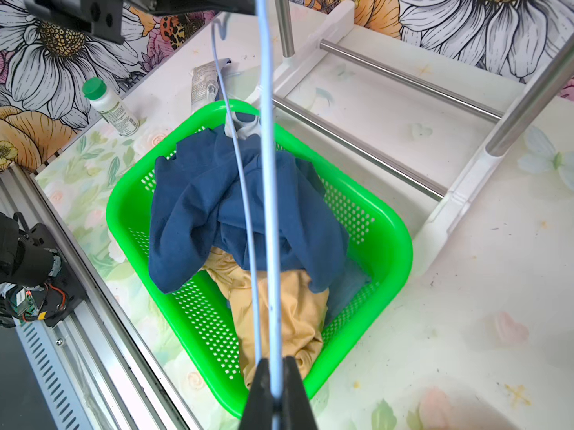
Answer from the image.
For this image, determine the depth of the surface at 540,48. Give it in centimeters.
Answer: roughly 43.9 cm
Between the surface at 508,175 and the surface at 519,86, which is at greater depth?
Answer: the surface at 519,86
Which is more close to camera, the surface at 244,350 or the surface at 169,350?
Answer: the surface at 244,350
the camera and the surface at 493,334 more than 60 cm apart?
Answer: no
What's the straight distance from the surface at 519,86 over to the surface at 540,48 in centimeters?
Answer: roughly 5.2 cm
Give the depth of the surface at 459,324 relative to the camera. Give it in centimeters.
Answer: roughly 34.3 cm
